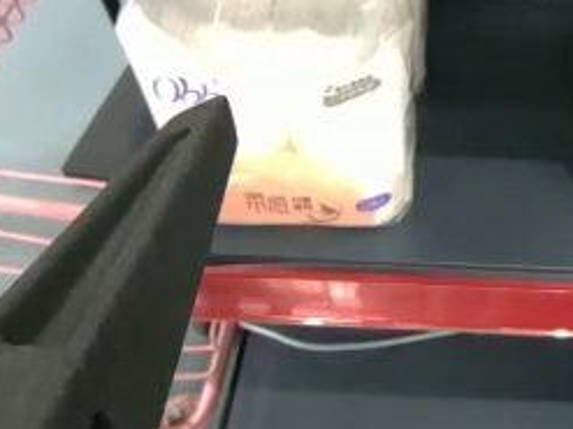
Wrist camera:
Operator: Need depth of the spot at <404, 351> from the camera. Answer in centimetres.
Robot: 90.6
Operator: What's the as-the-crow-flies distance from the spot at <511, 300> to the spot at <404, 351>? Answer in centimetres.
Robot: 43.0
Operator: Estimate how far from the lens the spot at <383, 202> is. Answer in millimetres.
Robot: 509
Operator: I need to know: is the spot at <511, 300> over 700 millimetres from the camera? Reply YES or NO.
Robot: NO
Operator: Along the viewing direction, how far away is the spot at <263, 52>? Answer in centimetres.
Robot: 43.1
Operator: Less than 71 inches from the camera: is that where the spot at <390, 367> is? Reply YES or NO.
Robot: YES
